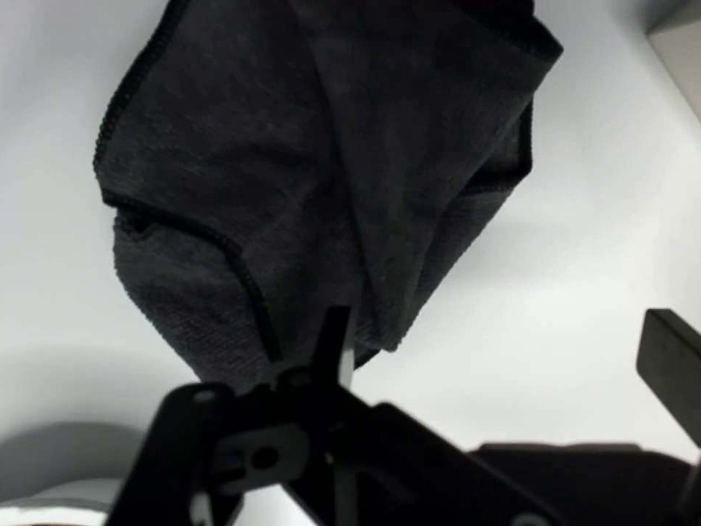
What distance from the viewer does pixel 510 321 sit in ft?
0.857

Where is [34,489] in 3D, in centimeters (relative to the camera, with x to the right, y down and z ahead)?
(-15.5, 11.1, 27.7)

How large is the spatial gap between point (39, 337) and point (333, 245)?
0.495ft

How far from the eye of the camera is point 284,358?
199 millimetres

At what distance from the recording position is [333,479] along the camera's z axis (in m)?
0.100

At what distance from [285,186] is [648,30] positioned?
6.85 inches

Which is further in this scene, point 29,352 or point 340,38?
point 29,352

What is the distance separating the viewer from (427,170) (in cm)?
19.3

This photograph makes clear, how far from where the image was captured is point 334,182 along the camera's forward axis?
0.654 ft

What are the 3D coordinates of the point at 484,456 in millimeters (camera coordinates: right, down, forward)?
(24, 34, 93)

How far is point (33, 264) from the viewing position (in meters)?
0.247

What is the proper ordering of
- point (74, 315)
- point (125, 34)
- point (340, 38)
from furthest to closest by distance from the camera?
1. point (74, 315)
2. point (125, 34)
3. point (340, 38)

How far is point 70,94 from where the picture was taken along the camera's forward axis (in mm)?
229

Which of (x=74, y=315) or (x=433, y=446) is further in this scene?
(x=74, y=315)

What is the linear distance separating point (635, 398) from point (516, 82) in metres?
0.188

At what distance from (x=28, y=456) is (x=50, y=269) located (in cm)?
9.7

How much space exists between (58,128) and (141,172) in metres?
0.066

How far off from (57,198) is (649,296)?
280 millimetres

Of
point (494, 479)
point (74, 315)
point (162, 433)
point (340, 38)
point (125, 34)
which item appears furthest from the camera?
point (74, 315)

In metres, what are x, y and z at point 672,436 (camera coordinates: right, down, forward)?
(0.177, 0.095, 0.281)

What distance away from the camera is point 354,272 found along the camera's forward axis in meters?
0.204

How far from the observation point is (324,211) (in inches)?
7.90
